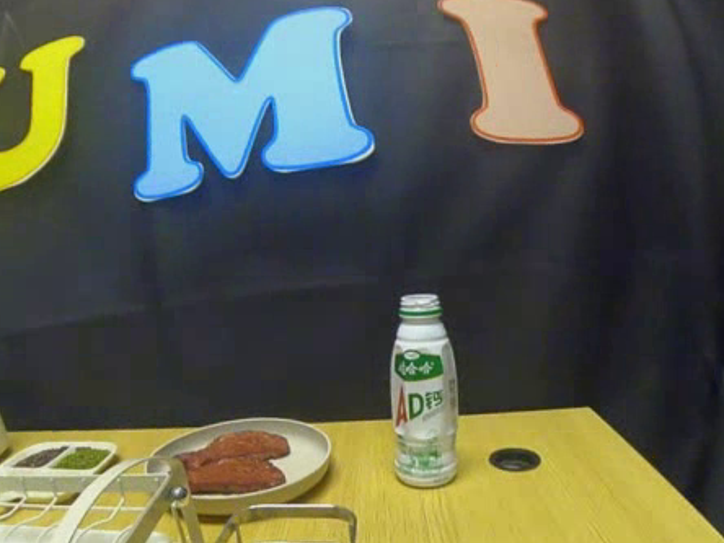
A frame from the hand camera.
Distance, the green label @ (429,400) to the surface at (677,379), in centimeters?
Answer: about 47.8 cm
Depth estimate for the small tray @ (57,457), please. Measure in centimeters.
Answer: about 55.6 cm
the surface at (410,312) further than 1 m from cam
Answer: no
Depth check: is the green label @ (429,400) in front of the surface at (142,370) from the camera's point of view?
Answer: yes
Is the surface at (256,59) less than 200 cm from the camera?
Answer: yes
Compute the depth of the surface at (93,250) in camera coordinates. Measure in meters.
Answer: about 0.715 m
